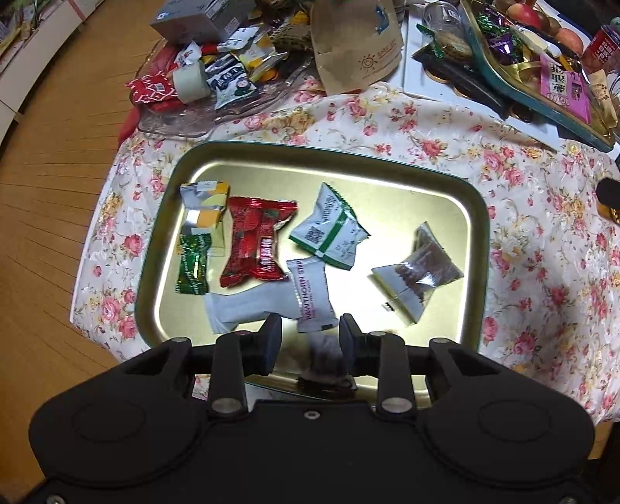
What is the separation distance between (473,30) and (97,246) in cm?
53.6

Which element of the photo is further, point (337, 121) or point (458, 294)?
point (337, 121)

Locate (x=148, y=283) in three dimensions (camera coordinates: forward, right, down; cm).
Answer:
(24.8, -16.0, 3.0)

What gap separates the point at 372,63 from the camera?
0.27 m

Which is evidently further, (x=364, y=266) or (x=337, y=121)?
(x=337, y=121)

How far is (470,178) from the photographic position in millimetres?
274

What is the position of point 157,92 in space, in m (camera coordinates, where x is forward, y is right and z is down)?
(0.276, -0.189, -0.196)

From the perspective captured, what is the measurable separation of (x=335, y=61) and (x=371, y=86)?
2.19 inches

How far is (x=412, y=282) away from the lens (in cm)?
22.8

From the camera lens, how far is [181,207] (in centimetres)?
27.7

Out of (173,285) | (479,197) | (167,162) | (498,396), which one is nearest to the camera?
(498,396)

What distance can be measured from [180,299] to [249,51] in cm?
29.5

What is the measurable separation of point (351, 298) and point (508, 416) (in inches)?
8.25

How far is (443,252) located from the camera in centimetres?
24.1

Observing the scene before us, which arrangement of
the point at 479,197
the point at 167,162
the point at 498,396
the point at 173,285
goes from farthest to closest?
1. the point at 167,162
2. the point at 173,285
3. the point at 479,197
4. the point at 498,396

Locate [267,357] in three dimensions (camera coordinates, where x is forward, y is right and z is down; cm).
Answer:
(9.9, -1.7, 3.8)

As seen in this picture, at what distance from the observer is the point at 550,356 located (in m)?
0.23

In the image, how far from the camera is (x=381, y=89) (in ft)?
0.95

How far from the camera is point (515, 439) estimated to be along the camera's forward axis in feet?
0.13

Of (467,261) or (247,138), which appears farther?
(247,138)

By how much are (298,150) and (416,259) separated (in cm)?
14.8

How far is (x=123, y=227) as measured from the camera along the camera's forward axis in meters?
0.27

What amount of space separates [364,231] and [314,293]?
0.233 ft
